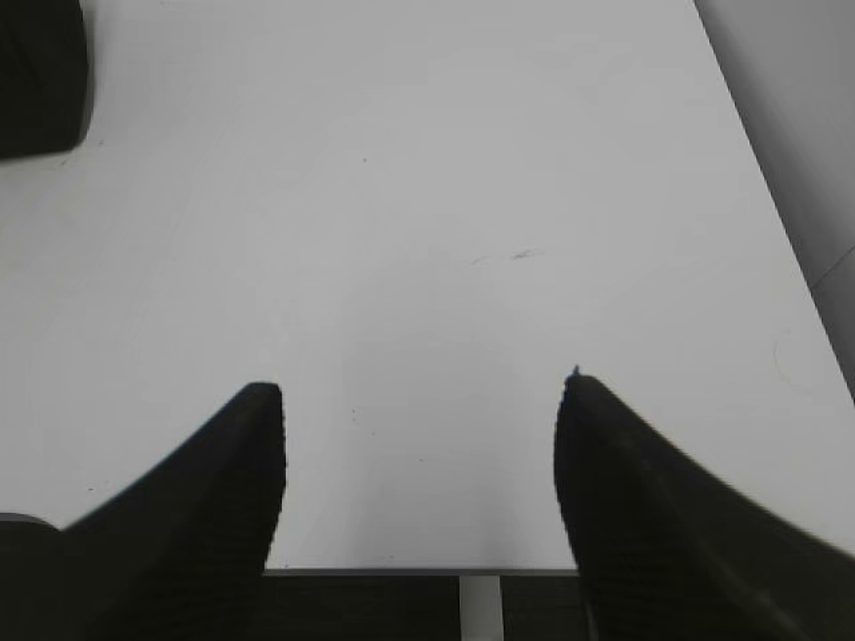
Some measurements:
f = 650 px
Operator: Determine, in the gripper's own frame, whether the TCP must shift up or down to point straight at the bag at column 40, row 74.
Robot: up
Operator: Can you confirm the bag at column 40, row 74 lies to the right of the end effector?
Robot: no
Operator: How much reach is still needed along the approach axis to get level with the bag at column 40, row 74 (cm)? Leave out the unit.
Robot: 25.4
